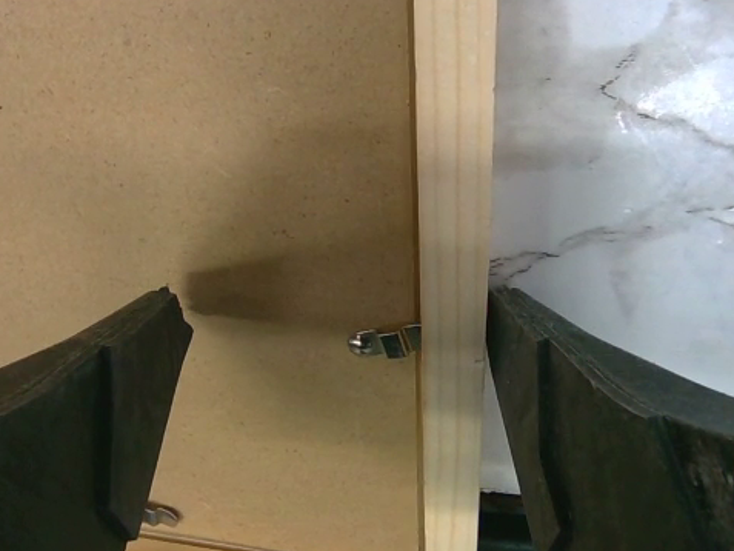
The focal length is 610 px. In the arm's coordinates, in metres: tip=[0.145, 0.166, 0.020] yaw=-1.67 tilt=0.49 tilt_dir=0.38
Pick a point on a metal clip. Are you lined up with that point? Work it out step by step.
Metal clip: pixel (400, 342)
Where the gripper would land: (336, 300)
Gap right in the image ≈ 0.016 m
Gap up in the image ≈ -0.009 m
Image right, in the arm's axes = (cos(yaw), sin(yaw)) = (cos(-1.67), sin(-1.67)) = (-0.099, -0.995)
Image up, in the arm's axes = (-sin(yaw), cos(yaw)) = (0.995, -0.099)
Move = gap right · image right + gap up · image up = 0.016 · (-0.099, -0.995) + (-0.009) · (0.995, -0.099) = (-0.011, -0.015) m
Target = tip + move = (0.145, 0.166) + (-0.011, -0.015) = (0.134, 0.151) m
Distance to move = √((-0.011)² + (-0.015)²) = 0.019 m
Lined up (within 0.02 m)? 0.019 < 0.02, so yes
